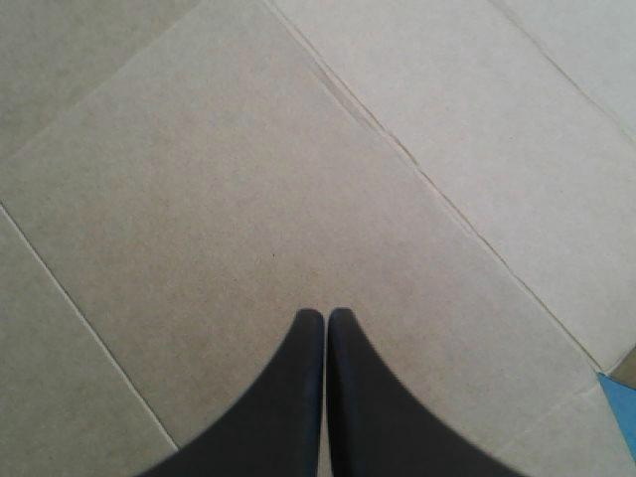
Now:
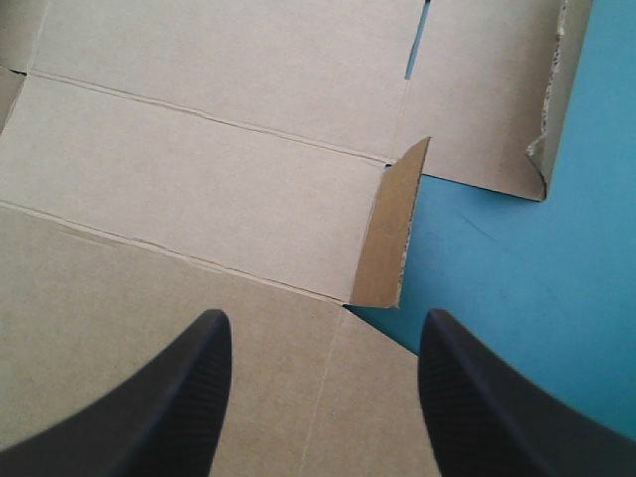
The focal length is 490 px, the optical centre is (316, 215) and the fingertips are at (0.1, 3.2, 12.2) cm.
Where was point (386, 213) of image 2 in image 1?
out of view
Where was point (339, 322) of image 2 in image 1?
[579, 389]
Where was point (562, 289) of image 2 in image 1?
out of view
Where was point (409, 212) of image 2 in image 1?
out of view
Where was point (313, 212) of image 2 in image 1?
[618, 240]
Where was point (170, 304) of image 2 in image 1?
[384, 230]
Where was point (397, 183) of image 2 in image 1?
out of view
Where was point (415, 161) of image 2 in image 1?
out of view
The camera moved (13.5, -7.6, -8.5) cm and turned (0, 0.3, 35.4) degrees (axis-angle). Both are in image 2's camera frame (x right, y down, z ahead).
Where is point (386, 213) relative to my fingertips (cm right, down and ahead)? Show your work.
Match in image 1: out of view, so can't triangulate
Depth by eye ≈ 29.4 cm
Right of the camera = (x - centre x) * depth / focal length = (386 - 316) * 29.4 / 490 = 4.2 cm
Down from the camera = (y - centre y) * depth / focal length = (213 - 215) * 29.4 / 490 = -0.1 cm
From the fingertips = (right, down, depth) - fingertips = (4.2, -0.1, 29.4) - (0.1, 3.2, 12.2) = (4.1, -3.3, 17.2) cm
Would the fingertips close on that exact spot? no
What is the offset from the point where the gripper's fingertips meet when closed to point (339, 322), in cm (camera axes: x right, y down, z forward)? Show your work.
Match in image 1: (579, 389)
Lens distortion: small
With the camera's turn undone = (579, 389) rotated by (0, -0.3, -35.4) degrees = (628, 205)
Disparity in x = 628 - 339 = 289 px
Pixels from centre = 628 - 316 = 312 px
Depth = (focal length * move right - pixels from centre * move ahead) / disparity = (490 * 13.5 - 312 * (-8.5)) / 289 = (6615 - (-2652)) / 289 = 9267 / 289 = 32.1 cm
Right of the camera = (x - centre x) * depth / focal length = (339 - 316) * 32.1 / 490 = 1.5 cm
Down from the camera = (y - centre y) * depth / focal length = (322 - 215) * 32.1 / 490 = 7.0 cm
From the fingertips = (right, down, depth) - fingertips = (1.5, 7.0, 32.1) - (0.1, 3.2, 12.2) = (1.4, 3.8, 19.9) cm
Would the fingertips close on that exact spot? no
